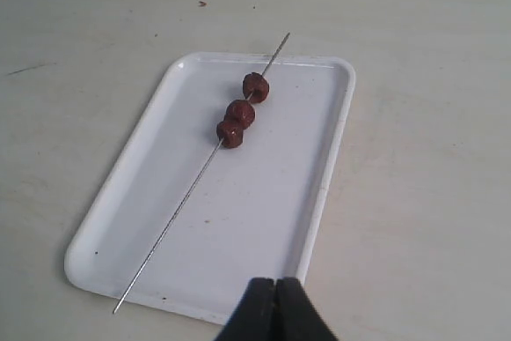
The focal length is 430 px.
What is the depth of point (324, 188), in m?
0.333
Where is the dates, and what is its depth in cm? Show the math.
Position in the image: (241, 113)
Edges: (228, 106), (255, 119)
Span in the image = √((255 − 228)² + (119 − 106)²) = 30 px
Actual span ≈ 2.5 cm
Depth = focal length × actual span ÷ span in the image = 430 × 2.5 ÷ 30 = 35.8 cm
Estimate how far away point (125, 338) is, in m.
0.310
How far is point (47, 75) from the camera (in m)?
0.500
